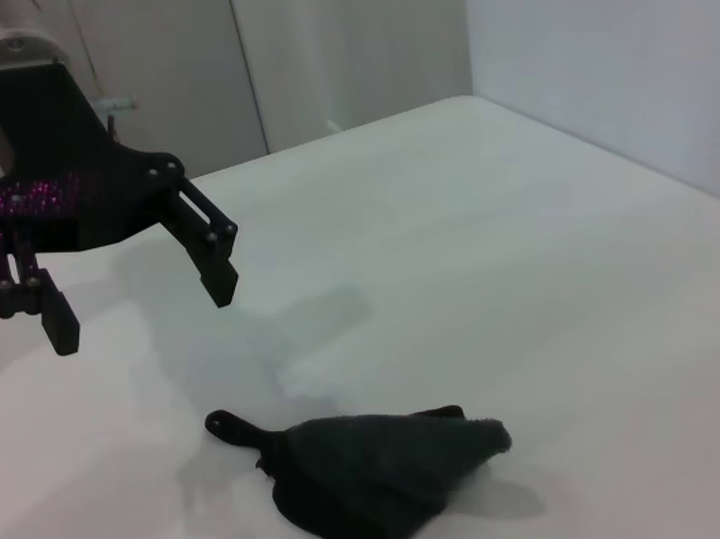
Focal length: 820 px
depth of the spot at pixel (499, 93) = 840 mm.
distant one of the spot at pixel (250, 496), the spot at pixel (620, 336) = The spot at pixel (620, 336).
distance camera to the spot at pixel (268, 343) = 539 mm.
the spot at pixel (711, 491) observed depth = 384 mm.
